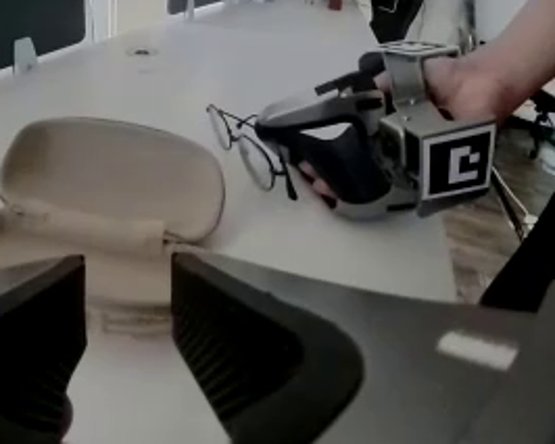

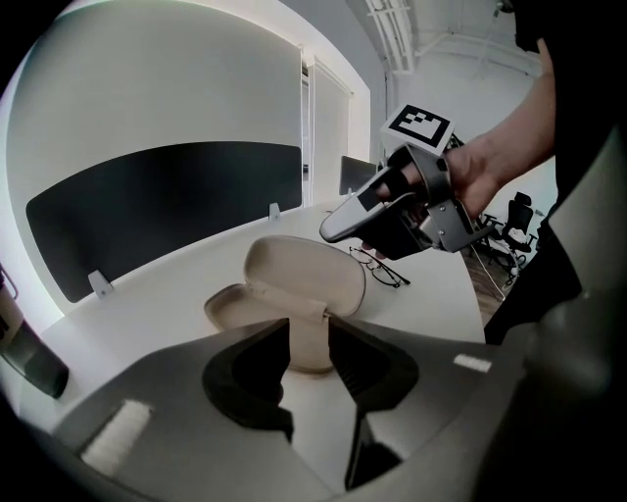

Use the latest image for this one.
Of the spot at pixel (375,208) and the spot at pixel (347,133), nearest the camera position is the spot at pixel (375,208).
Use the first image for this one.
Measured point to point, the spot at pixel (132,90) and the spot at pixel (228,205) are 253 millimeters apart.
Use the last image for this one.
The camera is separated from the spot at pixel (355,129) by 1236 millimeters.
